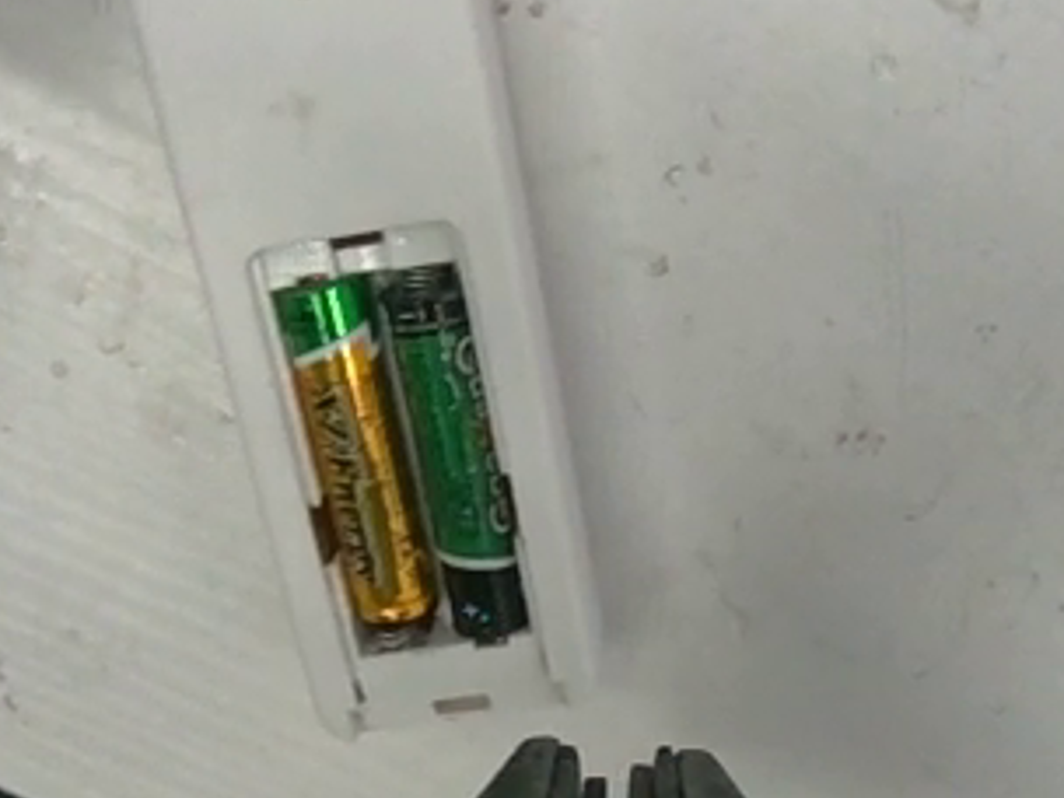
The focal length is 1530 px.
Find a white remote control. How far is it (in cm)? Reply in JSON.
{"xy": [323, 127], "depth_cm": 15.9}
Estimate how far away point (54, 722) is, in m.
0.211
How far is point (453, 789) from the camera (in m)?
0.215
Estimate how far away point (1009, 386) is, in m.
0.192
